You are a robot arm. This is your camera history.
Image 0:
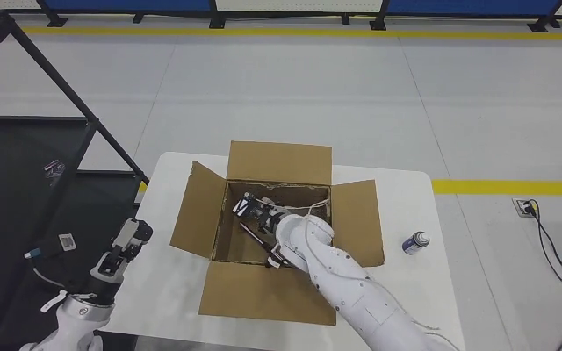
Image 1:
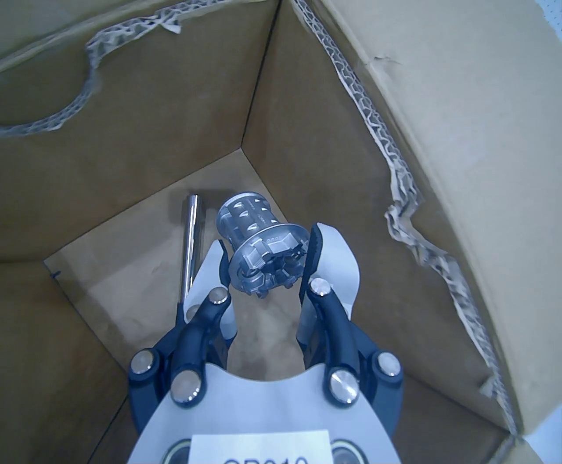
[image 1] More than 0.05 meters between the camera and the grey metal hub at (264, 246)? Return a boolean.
True
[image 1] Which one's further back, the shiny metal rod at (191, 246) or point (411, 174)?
shiny metal rod at (191, 246)
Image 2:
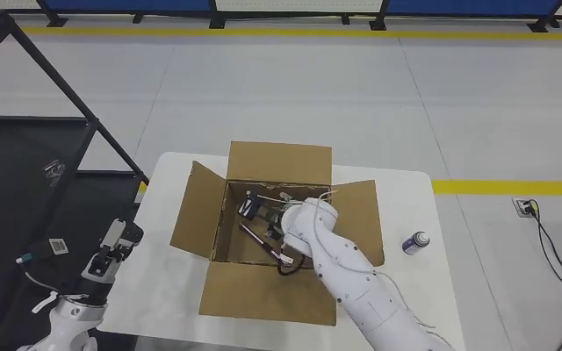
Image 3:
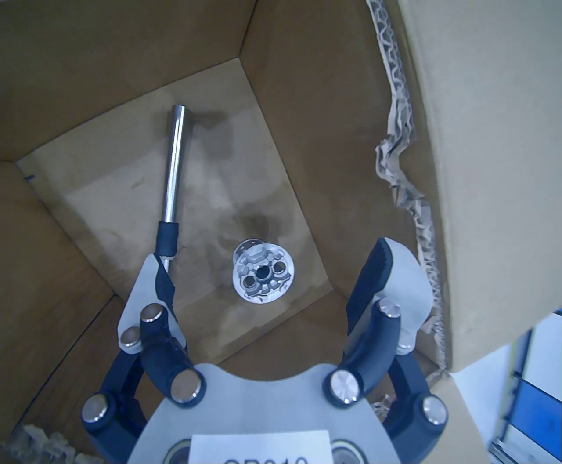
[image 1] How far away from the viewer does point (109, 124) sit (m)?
0.106
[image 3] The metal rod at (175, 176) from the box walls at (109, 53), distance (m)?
0.096
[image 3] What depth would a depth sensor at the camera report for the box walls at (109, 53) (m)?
0.113
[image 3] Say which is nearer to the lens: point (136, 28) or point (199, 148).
point (136, 28)
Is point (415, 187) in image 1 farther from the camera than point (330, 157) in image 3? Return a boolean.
False
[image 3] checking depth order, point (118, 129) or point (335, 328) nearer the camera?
point (118, 129)
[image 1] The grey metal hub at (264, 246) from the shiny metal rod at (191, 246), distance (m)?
0.113
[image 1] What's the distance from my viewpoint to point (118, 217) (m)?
0.196
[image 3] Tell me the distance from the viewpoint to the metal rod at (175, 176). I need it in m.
0.191
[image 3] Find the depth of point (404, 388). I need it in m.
0.072
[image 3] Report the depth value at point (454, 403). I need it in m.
0.161
